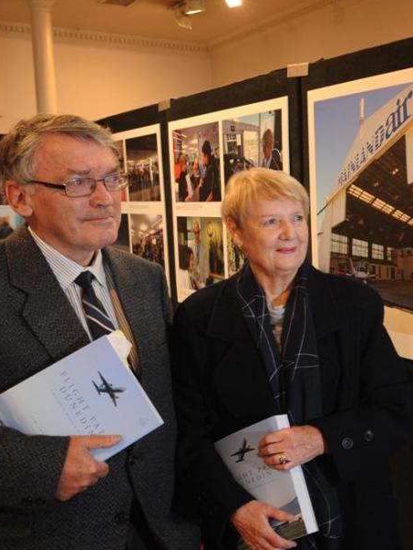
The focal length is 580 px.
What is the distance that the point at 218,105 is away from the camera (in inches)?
104

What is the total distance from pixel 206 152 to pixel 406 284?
117 cm

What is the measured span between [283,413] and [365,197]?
0.97m

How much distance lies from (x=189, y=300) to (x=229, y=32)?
5579mm

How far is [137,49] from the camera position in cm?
653

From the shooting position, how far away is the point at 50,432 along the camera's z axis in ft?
4.17

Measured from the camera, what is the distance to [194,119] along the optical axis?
2783 millimetres

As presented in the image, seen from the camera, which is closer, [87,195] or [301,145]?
[87,195]

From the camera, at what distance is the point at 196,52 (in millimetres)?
6920

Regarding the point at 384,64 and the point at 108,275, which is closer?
the point at 108,275

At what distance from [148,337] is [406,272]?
3.28 ft

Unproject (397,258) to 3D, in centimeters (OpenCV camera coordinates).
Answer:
(66, -6, 203)

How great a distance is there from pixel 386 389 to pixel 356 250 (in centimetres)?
79

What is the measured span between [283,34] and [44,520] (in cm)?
562

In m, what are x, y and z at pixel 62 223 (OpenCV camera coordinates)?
(-0.34, -0.12, 1.37)

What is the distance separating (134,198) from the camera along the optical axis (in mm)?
3391

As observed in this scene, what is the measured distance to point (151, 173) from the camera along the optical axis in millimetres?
3184

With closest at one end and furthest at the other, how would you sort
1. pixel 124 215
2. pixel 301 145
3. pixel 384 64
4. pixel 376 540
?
pixel 376 540
pixel 384 64
pixel 301 145
pixel 124 215

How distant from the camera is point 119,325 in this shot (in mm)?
1478

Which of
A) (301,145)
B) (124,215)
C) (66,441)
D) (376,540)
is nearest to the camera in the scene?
(66,441)

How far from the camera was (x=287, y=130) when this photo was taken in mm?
2312

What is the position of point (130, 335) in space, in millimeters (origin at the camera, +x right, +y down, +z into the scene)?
(-193, 153, 1485)

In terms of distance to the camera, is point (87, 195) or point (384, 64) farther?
point (384, 64)
